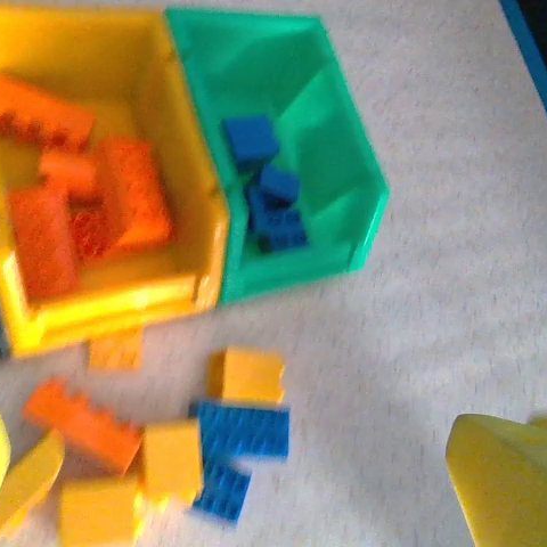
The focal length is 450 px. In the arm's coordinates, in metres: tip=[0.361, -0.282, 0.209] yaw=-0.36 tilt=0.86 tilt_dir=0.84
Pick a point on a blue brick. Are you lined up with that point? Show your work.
Blue brick: at (254, 145)
Spot straight below the gripper: (110, 423)
Offset right in the picture ≈ 0.085 m
Offset up in the picture ≈ 0.189 m
Picture right, in the arm's axes = (cos(yaw), sin(yaw)) = (cos(-0.36), sin(-0.36)) = (0.936, -0.352)
Picture up, in the arm's axes = (-sin(yaw), cos(yaw)) = (0.352, 0.936)
Move = offset right × picture right + offset up × picture up = 0.085 × (0.936, -0.352) + 0.189 × (0.352, 0.936) = (0.146, 0.147) m
Goal = tip + move = (0.361, -0.282) + (0.146, 0.147) = (0.507, -0.135) m
Length of the move = √(0.146² + 0.147²) = 0.207 m
Lined up (within 0.02 m)? 0.207 ≥ 0.02, so no
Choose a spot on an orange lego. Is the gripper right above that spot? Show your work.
Orange lego: at (87, 427)
Spot straight below the gripper: (110, 423)
Offset right in the picture ≈ -0.012 m
Offset up in the picture ≈ -0.002 m
Picture right, in the arm's axes = (cos(yaw), sin(yaw)) = (cos(-0.36), sin(-0.36)) = (0.936, -0.352)
Picture up, in the arm's axes = (-sin(yaw), cos(yaw)) = (0.352, 0.936)
Move = offset right × picture right + offset up × picture up = -0.012 × (0.936, -0.352) + (-0.002) × (0.352, 0.936) = (-0.012, 0.002) m
Goal = tip + move = (0.361, -0.282) + (-0.012, 0.002) = (0.349, -0.280) m
Length of the move = √((-0.012)² + 0.002²) = 0.012 m
Lined up (within 0.02 m)? 0.012 < 0.02, so yes
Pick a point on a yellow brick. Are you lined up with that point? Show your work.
Yellow brick: at (172, 455)
Spot straight below the gripper: (110, 423)
Offset right in the picture ≈ 0.035 m
Offset up in the picture ≈ -0.017 m
Picture right, in the arm's axes = (cos(yaw), sin(yaw)) = (cos(-0.36), sin(-0.36)) = (0.936, -0.352)
Picture up, in the arm's axes = (-sin(yaw), cos(yaw)) = (0.352, 0.936)
Move = offset right × picture right + offset up × picture up = 0.035 × (0.936, -0.352) + (-0.017) × (0.352, 0.936) = (0.027, -0.028) m
Goal = tip + move = (0.361, -0.282) + (0.027, -0.028) = (0.388, -0.310) m
Length of the move = √(0.027² + (-0.028)²) = 0.039 m
Lined up (within 0.02 m)? 0.039 ≥ 0.02, so no
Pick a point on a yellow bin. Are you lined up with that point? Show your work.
Yellow bin: at (107, 59)
Spot straight below the gripper: (110, 423)
Offset right in the picture ≈ -0.023 m
Offset up in the picture ≈ 0.218 m
Picture right, in the arm's axes = (cos(yaw), sin(yaw)) = (cos(-0.36), sin(-0.36)) = (0.936, -0.352)
Picture up, in the arm's axes = (-sin(yaw), cos(yaw)) = (0.352, 0.936)
Move = offset right × picture right + offset up × picture up = -0.023 × (0.936, -0.352) + 0.218 × (0.352, 0.936) = (0.055, 0.212) m
Goal = tip + move = (0.361, -0.282) + (0.055, 0.212) = (0.416, -0.070) m
Length of the move = √(0.055² + 0.212²) = 0.219 m
Lined up (within 0.02 m)? 0.219 ≥ 0.02, so no
